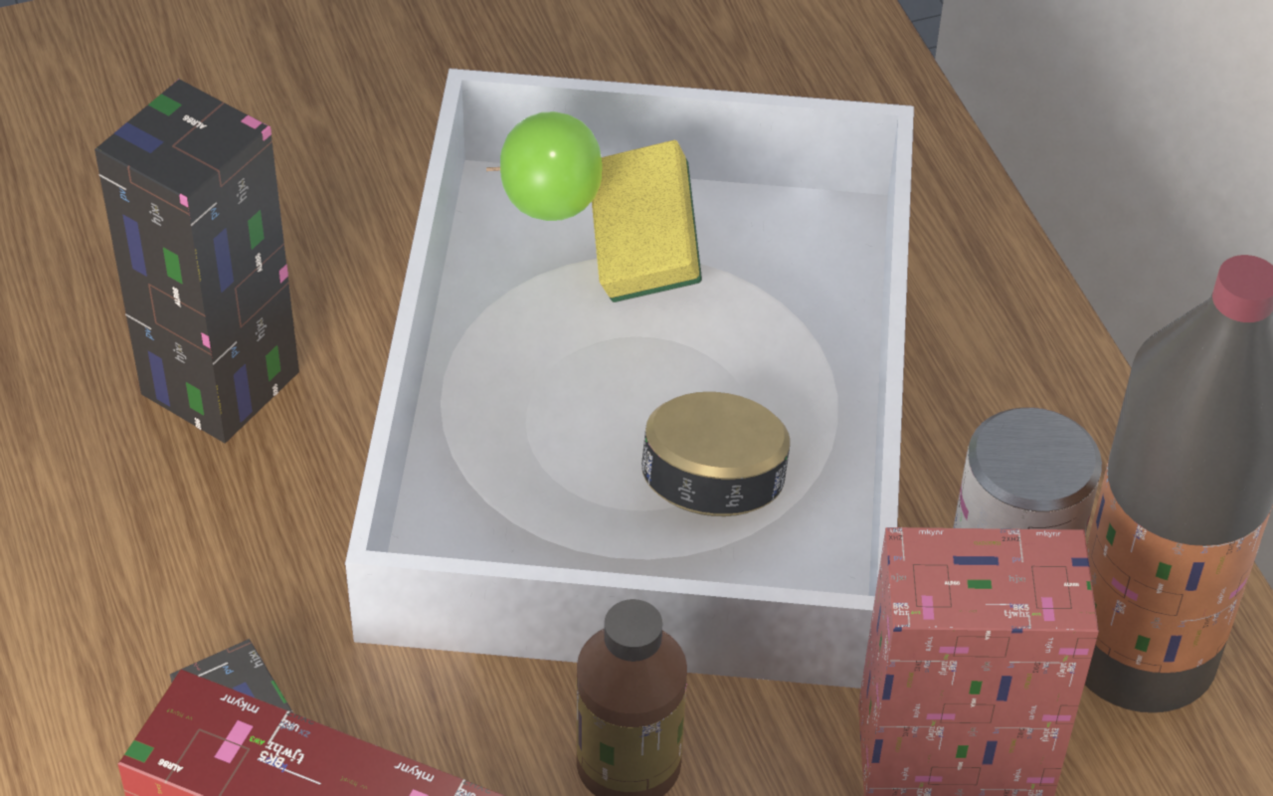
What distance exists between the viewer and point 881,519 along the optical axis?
57.43 inches

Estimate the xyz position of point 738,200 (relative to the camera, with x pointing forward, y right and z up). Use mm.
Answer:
(1719, 67, 130)

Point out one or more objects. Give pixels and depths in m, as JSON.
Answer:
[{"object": "can", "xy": [715, 454], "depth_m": 1.504}, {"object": "bottle", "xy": [1184, 497], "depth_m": 1.324}]

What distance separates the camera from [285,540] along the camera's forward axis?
1534 mm

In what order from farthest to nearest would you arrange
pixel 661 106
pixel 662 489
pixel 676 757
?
pixel 661 106
pixel 662 489
pixel 676 757

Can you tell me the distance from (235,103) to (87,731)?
0.505 meters

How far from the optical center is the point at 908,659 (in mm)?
1320

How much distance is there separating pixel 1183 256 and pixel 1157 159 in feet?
0.236

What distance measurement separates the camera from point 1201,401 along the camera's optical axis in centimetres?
128.6

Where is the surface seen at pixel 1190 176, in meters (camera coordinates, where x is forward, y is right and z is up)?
(1.832, 0.388, 0.155)

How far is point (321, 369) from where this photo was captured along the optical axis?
5.318 feet

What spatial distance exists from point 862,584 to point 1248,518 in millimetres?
258

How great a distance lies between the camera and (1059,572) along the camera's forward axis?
1324 mm

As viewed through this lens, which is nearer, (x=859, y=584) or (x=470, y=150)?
(x=859, y=584)

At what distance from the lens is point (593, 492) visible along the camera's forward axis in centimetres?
155.4

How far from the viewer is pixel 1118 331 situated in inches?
79.22

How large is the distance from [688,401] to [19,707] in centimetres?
42.1
